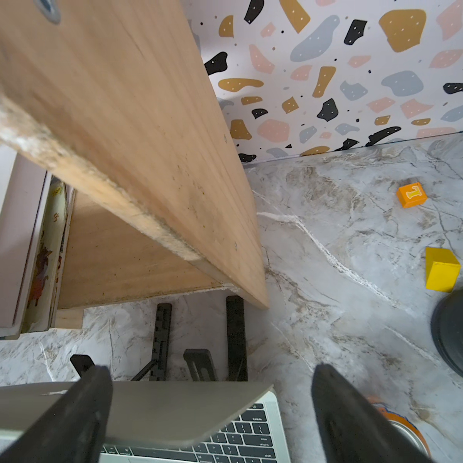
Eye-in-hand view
Along the tool axis, the black folding stand @ (234, 337) sits beyond the tool tip by 24 centimeters.
The off-center distance of the black folding stand @ (234, 337) from the gripper centerline is 3 centimeters right.
